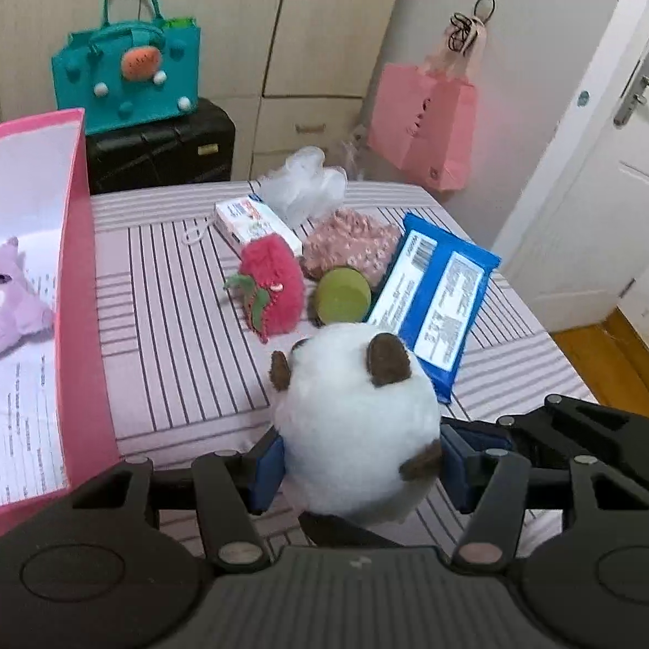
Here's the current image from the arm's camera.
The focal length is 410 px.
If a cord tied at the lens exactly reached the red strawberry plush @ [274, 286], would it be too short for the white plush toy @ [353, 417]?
No
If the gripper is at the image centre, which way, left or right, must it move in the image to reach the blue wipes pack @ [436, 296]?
Right
